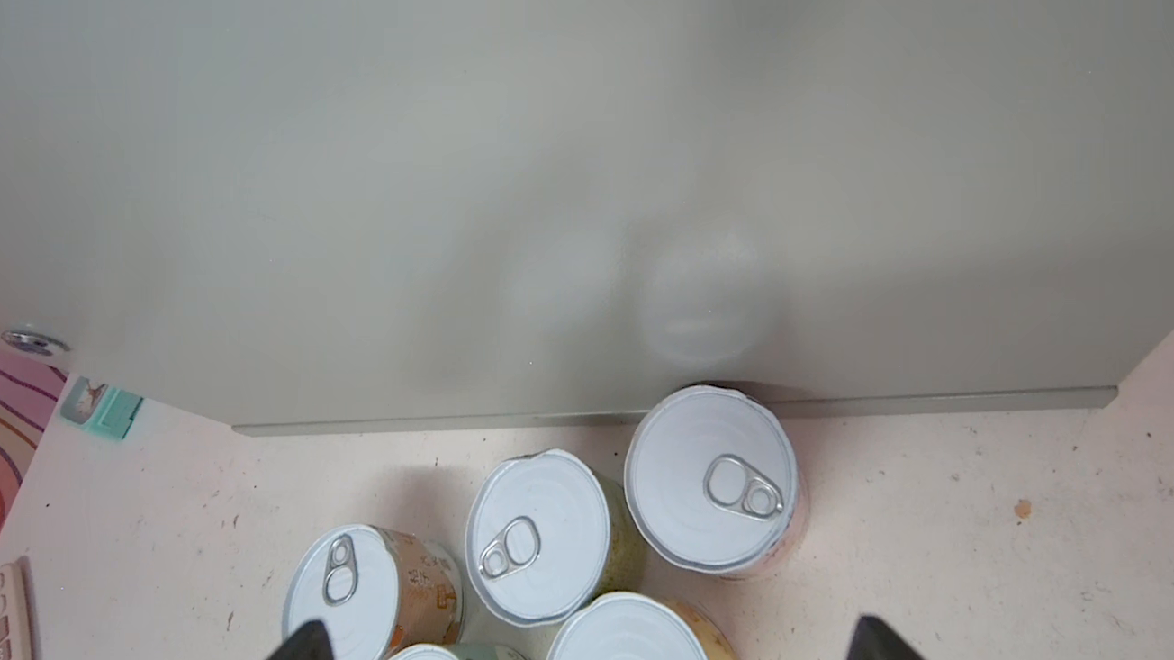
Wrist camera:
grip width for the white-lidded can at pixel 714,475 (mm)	74
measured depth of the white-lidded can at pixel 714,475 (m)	0.261
